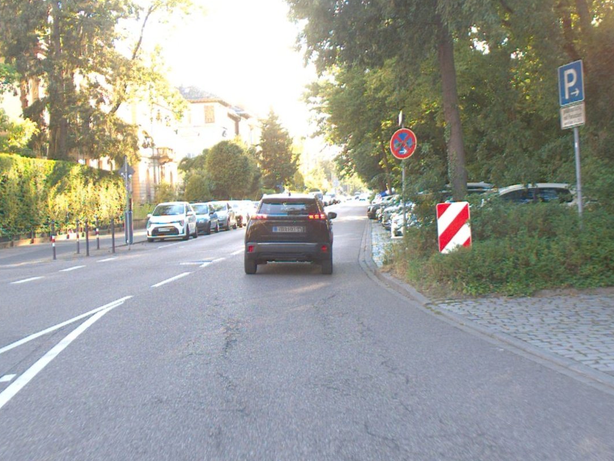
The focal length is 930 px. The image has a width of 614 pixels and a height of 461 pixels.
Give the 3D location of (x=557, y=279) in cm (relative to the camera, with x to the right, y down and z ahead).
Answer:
(371, 69, 1373)

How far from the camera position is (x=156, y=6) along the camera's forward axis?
5281cm

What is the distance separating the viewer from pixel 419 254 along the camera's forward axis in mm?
16000

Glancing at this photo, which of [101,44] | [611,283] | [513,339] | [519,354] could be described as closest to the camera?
[519,354]

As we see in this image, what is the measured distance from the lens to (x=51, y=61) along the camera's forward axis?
148 ft

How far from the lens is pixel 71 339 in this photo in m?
10.2

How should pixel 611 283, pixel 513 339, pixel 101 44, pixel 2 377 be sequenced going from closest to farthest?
pixel 2 377, pixel 513 339, pixel 611 283, pixel 101 44

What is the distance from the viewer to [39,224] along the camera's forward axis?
37434 millimetres

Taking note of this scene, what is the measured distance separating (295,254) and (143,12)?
103ft

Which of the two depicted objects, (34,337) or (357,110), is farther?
(357,110)

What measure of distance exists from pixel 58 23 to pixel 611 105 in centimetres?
3681

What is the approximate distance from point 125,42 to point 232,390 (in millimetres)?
46481

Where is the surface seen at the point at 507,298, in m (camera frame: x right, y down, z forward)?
(2.90, 0.93, 13.42)

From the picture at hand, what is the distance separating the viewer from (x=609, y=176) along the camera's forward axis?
567 inches

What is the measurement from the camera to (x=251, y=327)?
11.2 m

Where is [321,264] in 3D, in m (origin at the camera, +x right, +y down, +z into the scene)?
(0.29, 0.64, 18.32)

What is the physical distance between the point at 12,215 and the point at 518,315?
87.9ft

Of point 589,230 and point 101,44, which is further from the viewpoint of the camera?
point 101,44

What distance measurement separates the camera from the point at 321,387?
7692 mm

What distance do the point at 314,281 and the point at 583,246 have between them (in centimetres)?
516

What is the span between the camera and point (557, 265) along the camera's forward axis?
541 inches

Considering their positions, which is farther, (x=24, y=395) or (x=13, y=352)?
(x=13, y=352)

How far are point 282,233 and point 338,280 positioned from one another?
1358 millimetres
